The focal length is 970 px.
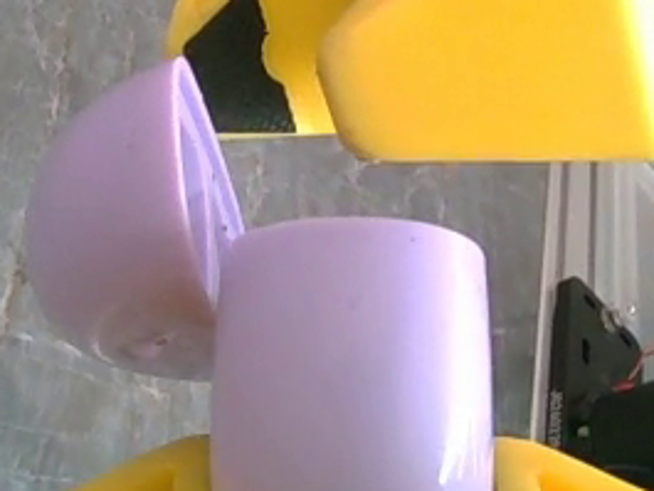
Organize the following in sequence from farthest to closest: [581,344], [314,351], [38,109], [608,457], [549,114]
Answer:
1. [581,344]
2. [608,457]
3. [38,109]
4. [549,114]
5. [314,351]

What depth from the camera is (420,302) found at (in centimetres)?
6.4

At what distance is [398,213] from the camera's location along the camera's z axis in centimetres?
43.3

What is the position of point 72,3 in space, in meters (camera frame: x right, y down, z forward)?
(-0.087, -0.083, 0.328)

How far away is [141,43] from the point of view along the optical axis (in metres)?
0.347

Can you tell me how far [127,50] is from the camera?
0.341 metres

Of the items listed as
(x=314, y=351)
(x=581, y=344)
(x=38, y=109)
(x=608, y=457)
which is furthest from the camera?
(x=581, y=344)

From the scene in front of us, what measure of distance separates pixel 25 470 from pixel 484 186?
0.305 meters

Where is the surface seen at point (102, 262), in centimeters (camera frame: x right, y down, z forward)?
(-1.9, 0.1, 8.3)

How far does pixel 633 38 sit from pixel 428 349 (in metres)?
0.056

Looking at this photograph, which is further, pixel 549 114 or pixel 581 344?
pixel 581 344

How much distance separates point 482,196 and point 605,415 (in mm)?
123

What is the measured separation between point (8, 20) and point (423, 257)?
27.1 cm

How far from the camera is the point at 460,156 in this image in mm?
111

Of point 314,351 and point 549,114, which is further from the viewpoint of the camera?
point 549,114

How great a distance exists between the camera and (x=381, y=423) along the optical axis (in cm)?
6.2

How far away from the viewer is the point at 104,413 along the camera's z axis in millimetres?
281

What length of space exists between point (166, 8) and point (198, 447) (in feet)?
0.991

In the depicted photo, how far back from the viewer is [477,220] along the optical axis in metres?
0.481

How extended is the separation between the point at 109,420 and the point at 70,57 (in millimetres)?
119

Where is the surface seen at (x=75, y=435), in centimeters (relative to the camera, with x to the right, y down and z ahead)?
(-6.8, 5.1, 27.1)

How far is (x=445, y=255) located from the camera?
67 mm

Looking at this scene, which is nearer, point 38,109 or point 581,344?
point 38,109
